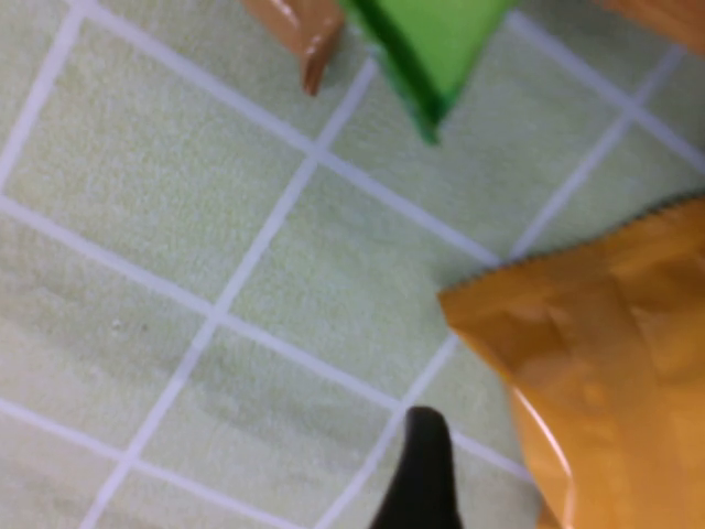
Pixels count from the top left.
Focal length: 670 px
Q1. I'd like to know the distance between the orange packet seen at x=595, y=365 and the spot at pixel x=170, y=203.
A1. Around 90 millimetres

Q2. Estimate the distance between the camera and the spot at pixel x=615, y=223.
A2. Around 144 millimetres

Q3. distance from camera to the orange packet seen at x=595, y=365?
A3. Around 134 millimetres

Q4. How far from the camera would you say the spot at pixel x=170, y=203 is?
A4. Around 132 millimetres

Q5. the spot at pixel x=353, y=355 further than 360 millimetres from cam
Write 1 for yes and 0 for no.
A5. 0

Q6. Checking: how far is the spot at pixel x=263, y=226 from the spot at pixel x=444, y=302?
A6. Around 42 millimetres

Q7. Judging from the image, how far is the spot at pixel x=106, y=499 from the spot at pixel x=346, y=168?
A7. Around 94 millimetres

